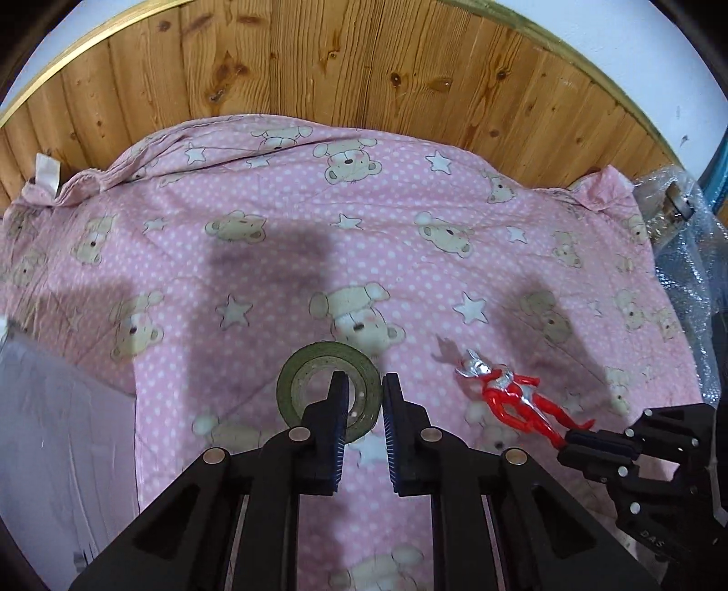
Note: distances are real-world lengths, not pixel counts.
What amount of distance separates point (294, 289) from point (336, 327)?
0.136 feet

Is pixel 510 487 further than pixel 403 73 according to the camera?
No

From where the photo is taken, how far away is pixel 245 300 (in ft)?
0.616

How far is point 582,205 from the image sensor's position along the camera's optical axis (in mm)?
325

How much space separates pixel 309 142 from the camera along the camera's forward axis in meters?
0.240

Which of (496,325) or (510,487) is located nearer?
(510,487)

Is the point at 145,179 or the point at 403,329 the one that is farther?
the point at 145,179

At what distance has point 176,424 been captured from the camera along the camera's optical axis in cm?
14.0

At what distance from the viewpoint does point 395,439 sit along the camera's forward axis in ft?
0.261

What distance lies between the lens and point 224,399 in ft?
0.507

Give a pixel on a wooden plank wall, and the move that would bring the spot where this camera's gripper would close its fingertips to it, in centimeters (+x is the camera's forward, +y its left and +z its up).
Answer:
[364,68], offset (6.8, -0.1, 26.9)

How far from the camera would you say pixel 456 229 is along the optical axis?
24.7cm

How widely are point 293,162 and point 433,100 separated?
0.166 m

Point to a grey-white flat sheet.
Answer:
(55,432)

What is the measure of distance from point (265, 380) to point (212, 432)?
50mm

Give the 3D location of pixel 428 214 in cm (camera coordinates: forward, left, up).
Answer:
(24.8, -6.1, 8.8)

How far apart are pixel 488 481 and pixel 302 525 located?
12.2 cm

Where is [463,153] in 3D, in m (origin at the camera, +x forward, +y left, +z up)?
(0.263, -0.111, 0.172)

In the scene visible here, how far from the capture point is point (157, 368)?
154 mm

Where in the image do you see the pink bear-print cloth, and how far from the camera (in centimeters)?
(273, 237), 20.8 centimeters
